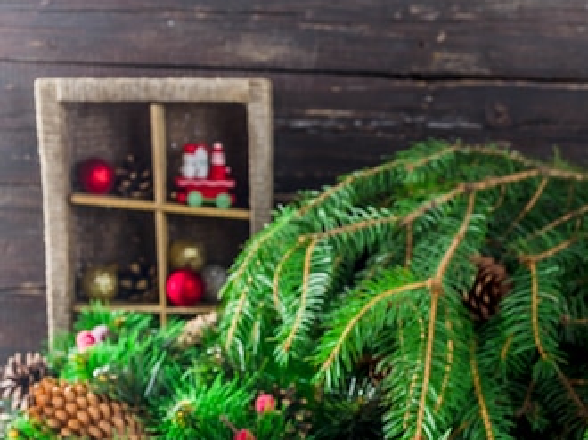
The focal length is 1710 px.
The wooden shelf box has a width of 6.4 in.
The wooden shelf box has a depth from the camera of 43.7 in.
